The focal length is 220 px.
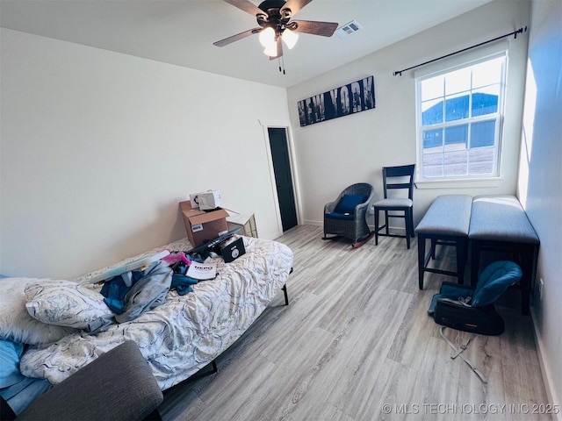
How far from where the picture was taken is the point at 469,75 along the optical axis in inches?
108

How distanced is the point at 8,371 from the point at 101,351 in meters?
0.33

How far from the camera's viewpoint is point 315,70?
142 inches

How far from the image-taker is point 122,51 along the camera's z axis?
2318 millimetres

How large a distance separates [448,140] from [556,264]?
95.0 inches

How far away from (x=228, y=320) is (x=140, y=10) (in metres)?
2.55

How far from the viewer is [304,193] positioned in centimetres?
468

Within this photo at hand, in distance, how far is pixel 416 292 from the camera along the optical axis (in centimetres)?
214

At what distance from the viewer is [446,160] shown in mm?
3084

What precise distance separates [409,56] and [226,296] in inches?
145

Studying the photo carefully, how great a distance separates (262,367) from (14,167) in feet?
8.41

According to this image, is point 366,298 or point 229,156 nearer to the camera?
point 366,298

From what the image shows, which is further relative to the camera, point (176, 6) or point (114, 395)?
point (176, 6)

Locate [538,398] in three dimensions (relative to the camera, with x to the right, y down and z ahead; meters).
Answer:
(1.36, 1.00, 1.17)

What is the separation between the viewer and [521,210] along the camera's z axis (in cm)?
205

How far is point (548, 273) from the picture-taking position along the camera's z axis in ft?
4.27

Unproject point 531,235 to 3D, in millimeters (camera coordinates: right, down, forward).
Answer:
(1763, 176, 1562)

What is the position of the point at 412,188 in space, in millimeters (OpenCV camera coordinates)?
(1898, -324, 3211)

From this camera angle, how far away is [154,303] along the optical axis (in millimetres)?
1435

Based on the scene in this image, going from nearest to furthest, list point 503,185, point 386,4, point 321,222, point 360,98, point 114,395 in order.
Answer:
1. point 114,395
2. point 386,4
3. point 503,185
4. point 360,98
5. point 321,222

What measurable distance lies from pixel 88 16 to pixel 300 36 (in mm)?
1966

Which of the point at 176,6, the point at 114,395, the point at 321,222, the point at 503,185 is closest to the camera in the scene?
the point at 114,395

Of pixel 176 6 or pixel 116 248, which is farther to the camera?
pixel 116 248
